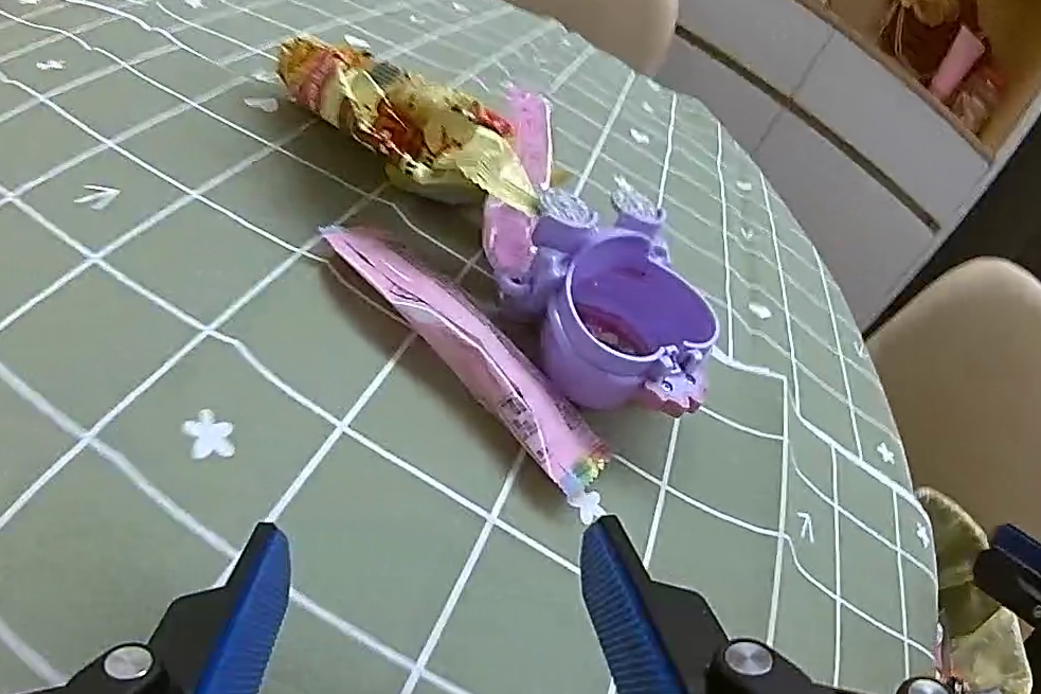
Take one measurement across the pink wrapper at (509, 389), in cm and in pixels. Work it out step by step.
Actual span ≈ 12.1 cm
Endpoints: (350, 227), (596, 477)
Span in pixels = sqrt((596 - 350)^2 + (477 - 227)^2) = 351 px
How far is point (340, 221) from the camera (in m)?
0.24
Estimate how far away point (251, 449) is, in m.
0.16
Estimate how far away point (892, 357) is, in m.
0.55
